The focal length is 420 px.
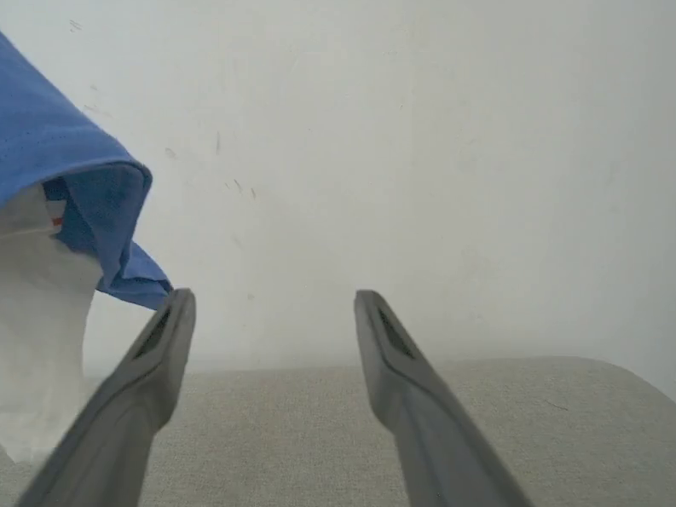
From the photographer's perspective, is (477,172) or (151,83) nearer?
(151,83)

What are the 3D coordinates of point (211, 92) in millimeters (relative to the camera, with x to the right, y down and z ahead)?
(-151, -193, 484)

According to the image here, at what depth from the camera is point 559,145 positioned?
0.531 metres

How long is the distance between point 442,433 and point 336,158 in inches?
18.63

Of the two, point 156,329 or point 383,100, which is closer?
point 156,329

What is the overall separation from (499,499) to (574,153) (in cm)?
55.8

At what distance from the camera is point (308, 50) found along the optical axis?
47.4 centimetres

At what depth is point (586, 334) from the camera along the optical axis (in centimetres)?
63.5

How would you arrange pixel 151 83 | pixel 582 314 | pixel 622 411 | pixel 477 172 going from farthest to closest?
pixel 582 314 → pixel 477 172 → pixel 151 83 → pixel 622 411

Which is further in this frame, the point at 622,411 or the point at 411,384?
the point at 622,411

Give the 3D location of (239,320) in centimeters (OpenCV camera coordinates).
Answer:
(-14.5, 9.9, 60.8)

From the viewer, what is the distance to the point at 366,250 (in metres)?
0.572

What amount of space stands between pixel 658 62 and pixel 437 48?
24.4 cm

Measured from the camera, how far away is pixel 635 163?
0.543 meters

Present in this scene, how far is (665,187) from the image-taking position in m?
0.557

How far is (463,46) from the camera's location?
0.483m

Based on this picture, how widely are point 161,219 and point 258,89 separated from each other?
0.703 ft

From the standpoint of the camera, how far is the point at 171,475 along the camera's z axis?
1.118 ft

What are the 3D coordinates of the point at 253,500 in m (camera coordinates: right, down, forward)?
(-0.066, 0.192, 0.322)

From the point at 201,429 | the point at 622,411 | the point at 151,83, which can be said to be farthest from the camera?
the point at 151,83

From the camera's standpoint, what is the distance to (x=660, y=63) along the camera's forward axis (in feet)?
1.645

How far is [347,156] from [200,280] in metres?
0.265

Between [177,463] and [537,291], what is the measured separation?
1.621ft
